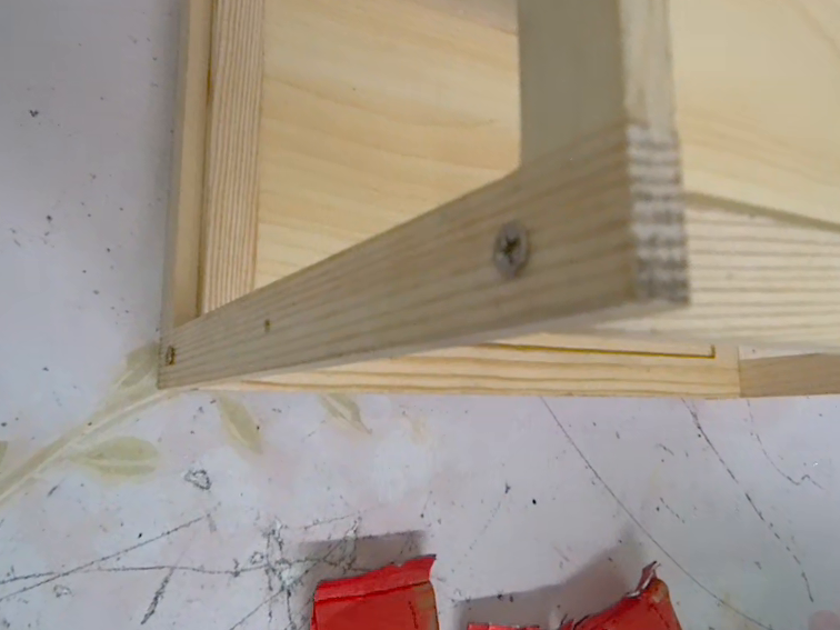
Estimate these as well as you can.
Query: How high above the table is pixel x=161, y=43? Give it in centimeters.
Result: 0.0
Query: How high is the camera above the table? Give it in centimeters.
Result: 28.5
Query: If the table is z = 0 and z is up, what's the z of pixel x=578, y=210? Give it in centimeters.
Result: 22.2
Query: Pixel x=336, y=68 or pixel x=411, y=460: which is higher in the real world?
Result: pixel x=336, y=68
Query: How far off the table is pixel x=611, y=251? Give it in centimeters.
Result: 22.7
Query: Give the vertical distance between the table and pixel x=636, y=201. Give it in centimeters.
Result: 23.0
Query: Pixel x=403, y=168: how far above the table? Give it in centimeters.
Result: 2.1
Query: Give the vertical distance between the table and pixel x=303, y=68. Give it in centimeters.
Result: 2.1
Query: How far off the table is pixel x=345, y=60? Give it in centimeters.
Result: 2.1
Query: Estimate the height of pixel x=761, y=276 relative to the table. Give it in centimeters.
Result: 21.3
